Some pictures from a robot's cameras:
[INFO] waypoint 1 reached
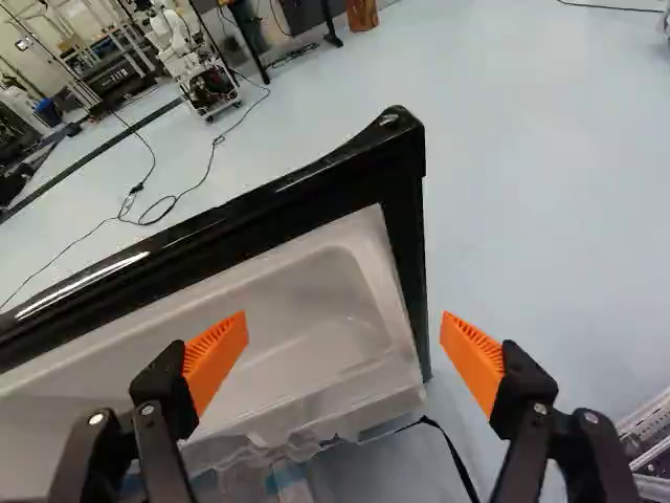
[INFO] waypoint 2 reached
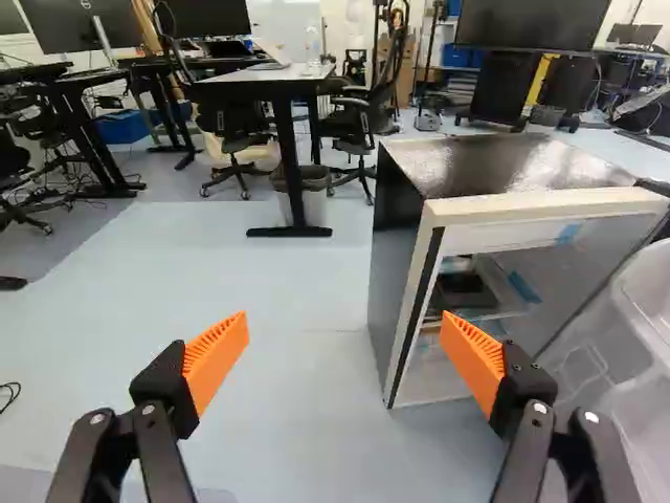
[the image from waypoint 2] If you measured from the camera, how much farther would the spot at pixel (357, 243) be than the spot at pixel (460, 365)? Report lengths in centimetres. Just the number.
146.2
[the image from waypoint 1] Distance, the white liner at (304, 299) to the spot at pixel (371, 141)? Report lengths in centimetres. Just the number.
12.6
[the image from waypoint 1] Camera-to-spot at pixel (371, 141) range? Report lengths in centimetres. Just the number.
14.1
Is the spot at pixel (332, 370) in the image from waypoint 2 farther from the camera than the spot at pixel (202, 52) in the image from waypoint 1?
No
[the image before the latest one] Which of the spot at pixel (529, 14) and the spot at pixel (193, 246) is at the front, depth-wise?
spot at pixel (193, 246)
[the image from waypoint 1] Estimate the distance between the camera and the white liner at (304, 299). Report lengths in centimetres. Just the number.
20.3
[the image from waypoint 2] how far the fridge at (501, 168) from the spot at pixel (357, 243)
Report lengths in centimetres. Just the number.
115.2
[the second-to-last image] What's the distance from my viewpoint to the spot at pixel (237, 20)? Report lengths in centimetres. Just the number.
252.3
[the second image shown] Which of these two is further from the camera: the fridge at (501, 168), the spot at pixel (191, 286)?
spot at pixel (191, 286)
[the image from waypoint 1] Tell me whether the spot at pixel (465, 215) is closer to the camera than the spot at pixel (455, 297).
No
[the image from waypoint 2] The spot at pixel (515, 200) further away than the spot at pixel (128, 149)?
No
